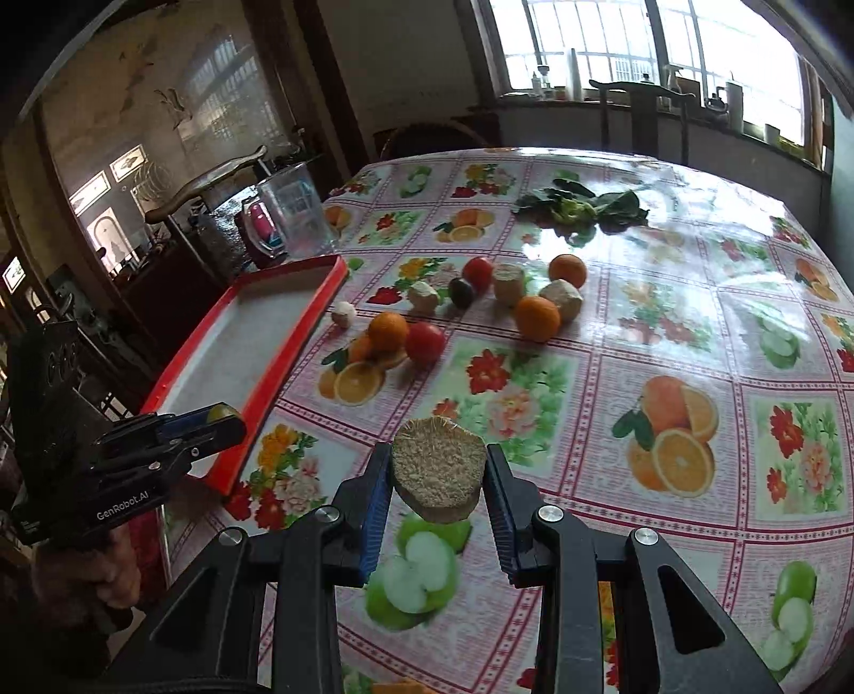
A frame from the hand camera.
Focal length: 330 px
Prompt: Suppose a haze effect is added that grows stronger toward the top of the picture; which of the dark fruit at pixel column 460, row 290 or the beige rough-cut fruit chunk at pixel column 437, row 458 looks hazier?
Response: the dark fruit

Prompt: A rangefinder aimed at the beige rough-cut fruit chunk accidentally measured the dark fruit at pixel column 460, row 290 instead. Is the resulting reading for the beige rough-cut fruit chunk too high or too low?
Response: too high

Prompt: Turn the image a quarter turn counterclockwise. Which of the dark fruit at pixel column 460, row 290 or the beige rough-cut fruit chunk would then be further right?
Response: the beige rough-cut fruit chunk

